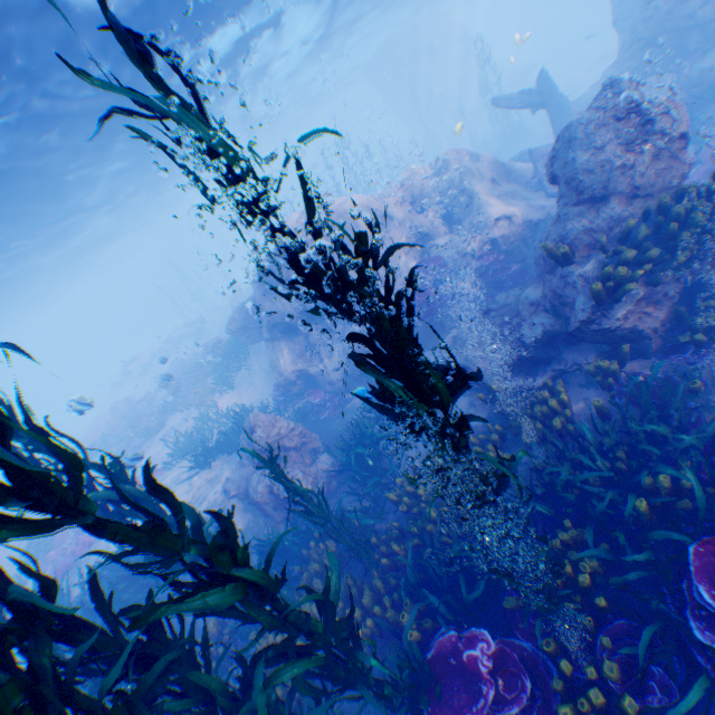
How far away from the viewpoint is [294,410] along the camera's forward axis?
14.8 meters

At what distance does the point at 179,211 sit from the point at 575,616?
204ft

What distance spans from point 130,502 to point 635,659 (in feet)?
18.0

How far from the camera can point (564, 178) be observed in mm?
7223

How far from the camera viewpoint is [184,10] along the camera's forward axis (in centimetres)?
1205

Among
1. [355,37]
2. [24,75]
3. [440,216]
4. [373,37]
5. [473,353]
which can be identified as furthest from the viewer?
[373,37]

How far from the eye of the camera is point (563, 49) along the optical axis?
181 ft

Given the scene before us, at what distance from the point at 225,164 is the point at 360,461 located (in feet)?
29.7

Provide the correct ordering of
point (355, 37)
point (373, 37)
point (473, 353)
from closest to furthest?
point (473, 353)
point (355, 37)
point (373, 37)

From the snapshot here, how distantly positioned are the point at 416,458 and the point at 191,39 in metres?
17.6

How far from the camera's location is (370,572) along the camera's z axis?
729cm

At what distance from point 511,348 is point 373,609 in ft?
18.5

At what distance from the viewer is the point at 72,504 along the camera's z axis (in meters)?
2.24

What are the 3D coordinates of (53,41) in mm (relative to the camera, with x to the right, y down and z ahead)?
(-8210, -8511, 9641)

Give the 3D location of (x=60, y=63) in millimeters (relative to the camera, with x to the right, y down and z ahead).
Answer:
(-8731, -8665, 10523)

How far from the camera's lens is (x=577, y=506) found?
520 centimetres

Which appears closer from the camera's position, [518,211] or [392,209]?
[518,211]

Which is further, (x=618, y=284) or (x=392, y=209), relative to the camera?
(x=392, y=209)

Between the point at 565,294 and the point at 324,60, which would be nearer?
the point at 565,294

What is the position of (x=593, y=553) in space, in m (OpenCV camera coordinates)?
(3.00, 2.49, 4.54)

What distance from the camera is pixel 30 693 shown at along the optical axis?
2.08 metres

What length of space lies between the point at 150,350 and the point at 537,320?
39.7m

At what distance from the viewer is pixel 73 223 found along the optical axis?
25.2m
